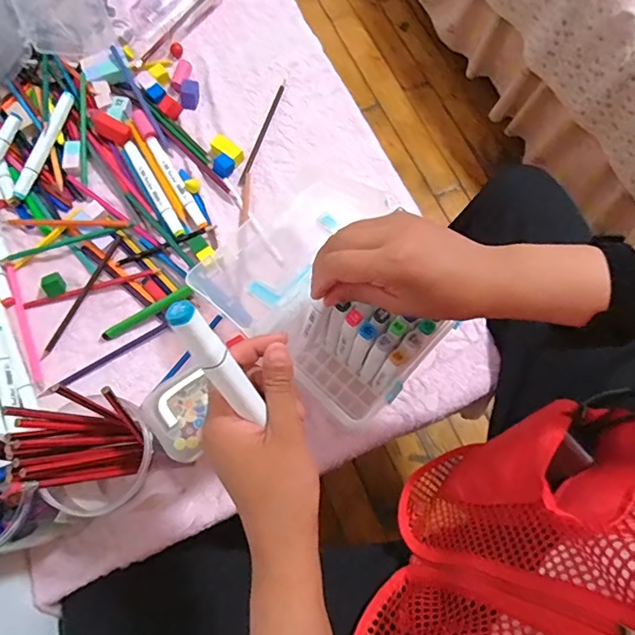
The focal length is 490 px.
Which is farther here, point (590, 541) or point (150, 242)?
point (150, 242)

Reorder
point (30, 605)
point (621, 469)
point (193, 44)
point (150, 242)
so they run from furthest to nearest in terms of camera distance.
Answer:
1. point (193, 44)
2. point (150, 242)
3. point (30, 605)
4. point (621, 469)

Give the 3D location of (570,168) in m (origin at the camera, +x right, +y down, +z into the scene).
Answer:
(0.527, -0.311, 1.016)

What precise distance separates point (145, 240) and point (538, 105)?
85.2 centimetres

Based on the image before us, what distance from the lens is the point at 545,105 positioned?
989 mm

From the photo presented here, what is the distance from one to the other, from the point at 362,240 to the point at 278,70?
1.572ft

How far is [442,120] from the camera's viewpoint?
4.022 feet

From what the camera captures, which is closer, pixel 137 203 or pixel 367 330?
pixel 367 330

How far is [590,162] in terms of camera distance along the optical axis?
3.180 feet

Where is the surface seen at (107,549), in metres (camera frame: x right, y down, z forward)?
(-0.214, 0.236, 0.496)

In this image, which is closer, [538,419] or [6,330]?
[538,419]

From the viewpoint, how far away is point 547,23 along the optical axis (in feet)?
2.977

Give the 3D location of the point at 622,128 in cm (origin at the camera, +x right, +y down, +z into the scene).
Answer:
(54.3, -33.7, 86.6)

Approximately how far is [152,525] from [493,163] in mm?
1083

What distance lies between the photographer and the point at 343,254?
329mm

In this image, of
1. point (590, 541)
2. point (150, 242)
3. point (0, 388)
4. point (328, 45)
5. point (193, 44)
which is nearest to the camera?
point (590, 541)

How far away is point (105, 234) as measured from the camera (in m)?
0.596

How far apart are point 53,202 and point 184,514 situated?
42.4 centimetres

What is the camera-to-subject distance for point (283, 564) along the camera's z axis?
27.4 cm

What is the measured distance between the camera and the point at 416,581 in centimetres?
43.0

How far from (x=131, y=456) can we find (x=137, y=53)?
1.875ft

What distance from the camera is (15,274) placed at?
597 mm

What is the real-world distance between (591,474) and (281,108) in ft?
1.879
